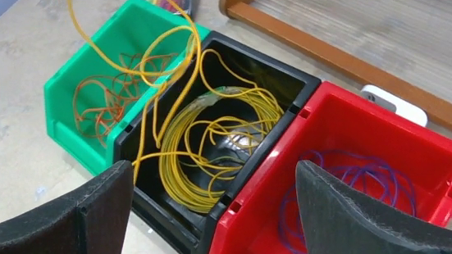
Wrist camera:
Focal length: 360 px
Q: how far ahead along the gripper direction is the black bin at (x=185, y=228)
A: 4.7cm
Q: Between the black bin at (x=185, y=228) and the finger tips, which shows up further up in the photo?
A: The finger tips
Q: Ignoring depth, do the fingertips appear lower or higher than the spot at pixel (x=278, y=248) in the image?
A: Higher
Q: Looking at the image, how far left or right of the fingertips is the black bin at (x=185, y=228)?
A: Left: 2.6cm
